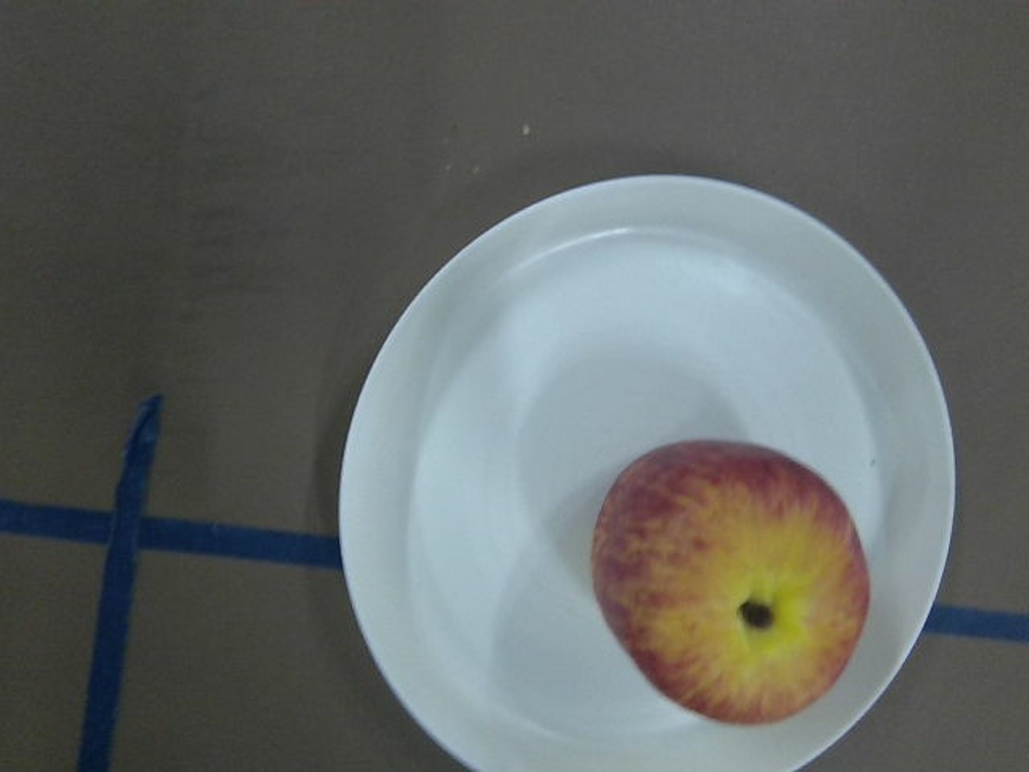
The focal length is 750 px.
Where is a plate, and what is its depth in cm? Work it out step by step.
Pixel: (531, 484)
Edge pixels: (341, 473), (954, 473)
Apparent size = 954 - 341 = 613 px
Physical size ≈ 19.8 cm
Distance = focal length × physical size / apparent size = 750 × 19.8 / 613 = 24.2 cm
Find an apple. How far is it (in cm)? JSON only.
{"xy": [730, 581], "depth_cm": 20.8}
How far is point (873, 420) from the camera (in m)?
0.244
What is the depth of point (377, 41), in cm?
22.5
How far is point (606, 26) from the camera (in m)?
0.234
